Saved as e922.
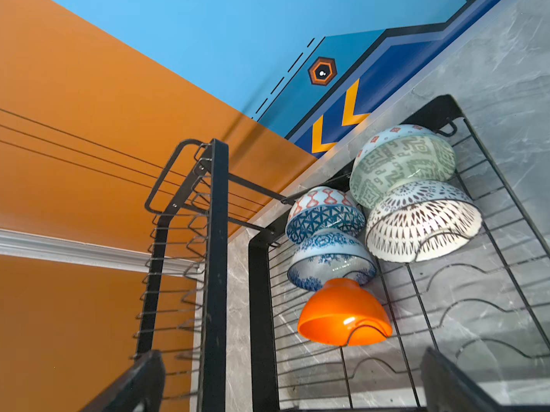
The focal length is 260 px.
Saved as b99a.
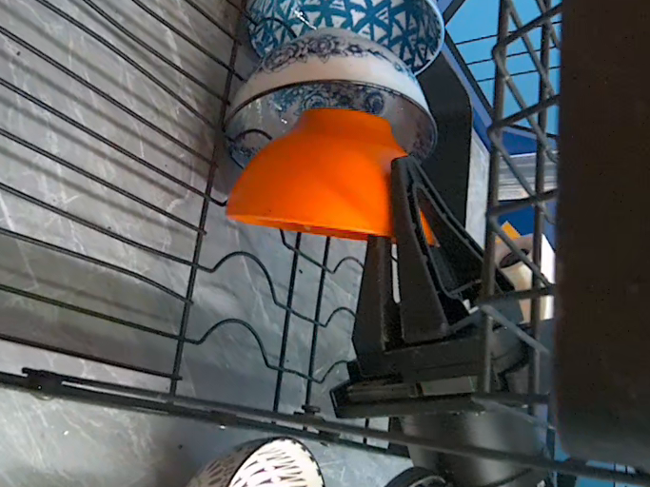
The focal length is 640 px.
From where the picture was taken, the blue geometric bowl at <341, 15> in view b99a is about 33.7 cm away.
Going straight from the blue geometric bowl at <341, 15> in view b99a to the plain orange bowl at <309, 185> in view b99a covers 10.0 cm.
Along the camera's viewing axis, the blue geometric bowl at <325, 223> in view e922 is 34.0 cm out.
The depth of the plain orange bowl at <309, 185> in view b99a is 29.1 cm.
